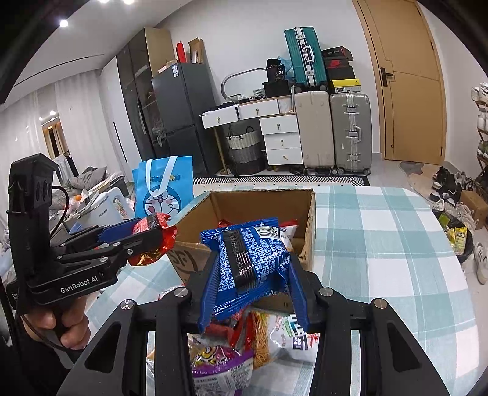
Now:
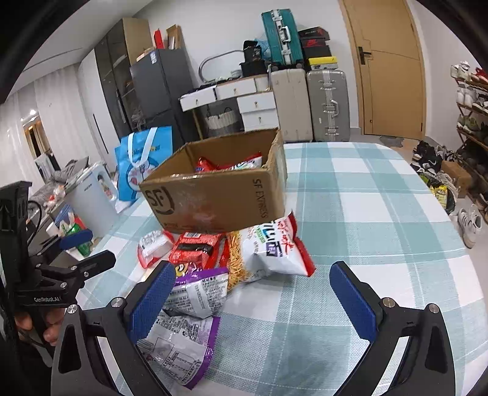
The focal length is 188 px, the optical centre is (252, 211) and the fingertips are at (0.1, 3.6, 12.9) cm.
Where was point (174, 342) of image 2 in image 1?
out of view
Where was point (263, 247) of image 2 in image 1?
[290, 341]
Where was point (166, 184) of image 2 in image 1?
[191, 250]
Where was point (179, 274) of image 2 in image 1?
[208, 361]
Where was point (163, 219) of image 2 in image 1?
[183, 276]
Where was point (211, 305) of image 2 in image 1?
[237, 387]
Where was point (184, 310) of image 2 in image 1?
[212, 389]
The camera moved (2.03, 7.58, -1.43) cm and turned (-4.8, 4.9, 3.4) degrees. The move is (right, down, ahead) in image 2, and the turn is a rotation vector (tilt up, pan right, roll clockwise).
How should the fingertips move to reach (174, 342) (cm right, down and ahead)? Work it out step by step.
Same point in image 1: out of view, so can't triangulate
Depth ≈ 11.8 cm
Right of the camera ≈ -6.5 cm
Down from the camera ≈ 11.0 cm
Offset = (right, down, depth) - fingertips = (-6.5, 11.0, 11.8) - (0.1, 3.6, 12.9) = (-6.6, 7.4, -1.1) cm
Is that point where the fingertips would close? no
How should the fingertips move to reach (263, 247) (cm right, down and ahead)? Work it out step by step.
Same point in image 1: (290, 341)
Lens distortion: too large to triangulate
Depth ≈ 17.0 cm
Right of the camera = (x - centre x) × depth / focal length = (263 - 252) × 17.0 / 188 = 1.0 cm
Down from the camera = (y - centre y) × depth / focal length = (247 - 211) × 17.0 / 188 = 3.3 cm
Offset = (right, down, depth) - fingertips = (1.0, 3.3, 17.0) - (0.1, 3.6, 12.9) = (0.9, -0.3, 4.1) cm
Is that point where the fingertips would close? no
